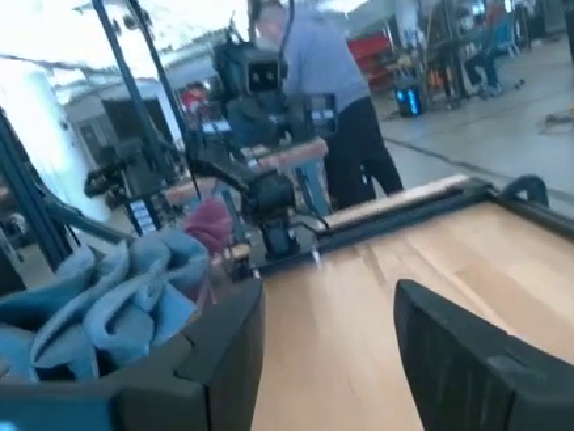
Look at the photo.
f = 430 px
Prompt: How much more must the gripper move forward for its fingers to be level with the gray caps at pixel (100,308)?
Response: 23.2 cm.

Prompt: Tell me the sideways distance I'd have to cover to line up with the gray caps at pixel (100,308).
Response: Around 18.3 cm to the left.

